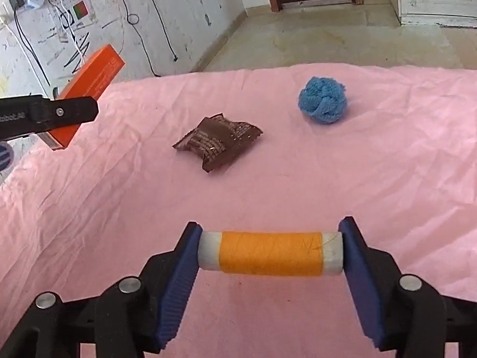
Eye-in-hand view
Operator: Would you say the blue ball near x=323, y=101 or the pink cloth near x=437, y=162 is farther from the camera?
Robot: blue ball
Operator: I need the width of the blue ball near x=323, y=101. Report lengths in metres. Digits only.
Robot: 0.035
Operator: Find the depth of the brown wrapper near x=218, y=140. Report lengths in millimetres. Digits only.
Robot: 204
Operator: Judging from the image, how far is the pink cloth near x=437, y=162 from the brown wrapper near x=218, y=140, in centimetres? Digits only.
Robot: 14.4
